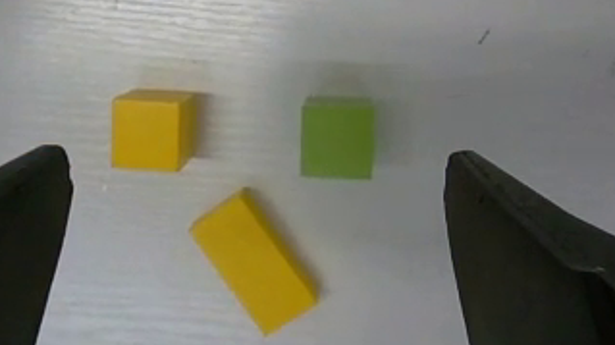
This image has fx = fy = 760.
Q: Would you need to subtract from the yellow cube @ (155, 130)'s x-coordinate to reach the centre's x?
A: No.
Q: Would a person facing the camera see the longer yellow block @ (251, 263) to the right of the yellow cube @ (155, 130)?
A: No.
